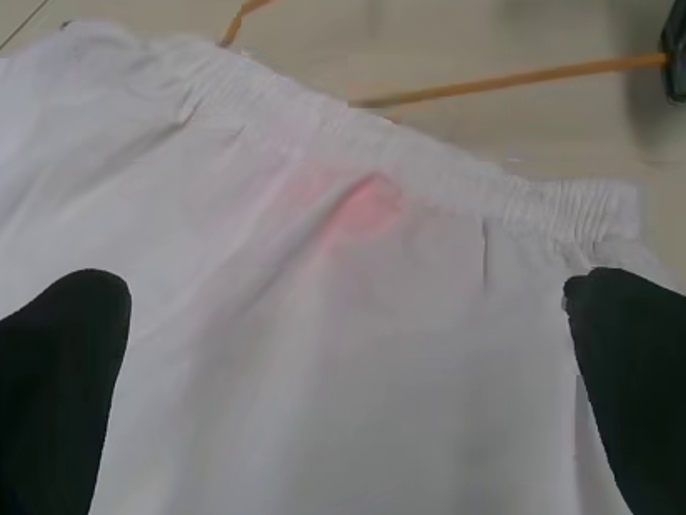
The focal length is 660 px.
**Please tell me the depth of the surface at column 32, row 9 as seen from the camera. Measure in m. No need to be exact.**
It's roughly 0.41 m from the lens.

**Depth reading at the surface at column 502, row 265? Measure in m. No need to be exact.**
The surface at column 502, row 265 sits about 0.24 m away.

**What's the depth to the surface at column 423, row 340? Measure in m. No need to be exact.**
0.22 m, roughly.

**I'd like to know which is nearer the camera: the surface at column 665, row 345 or the surface at column 275, row 427.**
I'd say the surface at column 665, row 345.

**distance camera the surface at column 348, row 315
Measure in m. No need to be exact.**
About 0.22 m.

**For this image, is the surface at column 526, row 487 less than 0.08 m away from the camera? (yes/no)**
no

**distance the surface at column 275, row 427 and the surface at column 665, row 345
Measure in m. No need to be exact.**
Roughly 0.14 m in a straight line.

**Let me check the distance from the surface at column 32, row 9 to the surface at column 502, row 265. Measure in m. No need to be exact.**
approx 0.35 m

